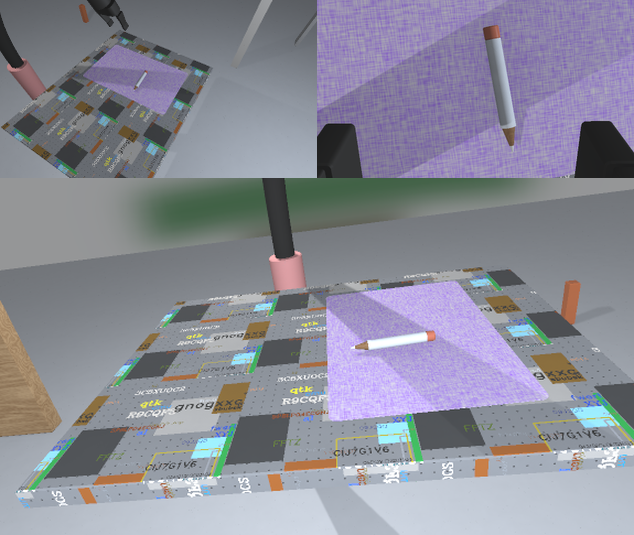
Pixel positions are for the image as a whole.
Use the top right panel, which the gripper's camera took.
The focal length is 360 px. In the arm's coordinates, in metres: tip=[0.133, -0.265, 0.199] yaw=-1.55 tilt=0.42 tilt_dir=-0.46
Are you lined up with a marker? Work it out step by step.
Marker: pixel (500, 82)
Where the gripper would land: (415, 92)
Offset right in the picture ≈ 0.085 m
Offset up in the picture ≈ 0.008 m
Picture right, in the arm's axes = (cos(yaw), sin(yaw)) = (cos(-1.55), sin(-1.55)) = (0.021, -1.000)
Picture up, in the arm's axes = (-sin(yaw), cos(yaw)) = (1.000, 0.021)
Move = offset right × picture right + offset up × picture up = 0.085 × (0.021, -1.000) + 0.008 × (1.000, 0.021) = (0.010, -0.085) m
Target = tip + move = (0.133, -0.265) + (0.010, -0.085) = (0.143, -0.350) m
Distance to move = √(0.010² + (-0.085)²) = 0.086 m
Lined up (within 0.02 m)? 0.086 ≥ 0.02, so no
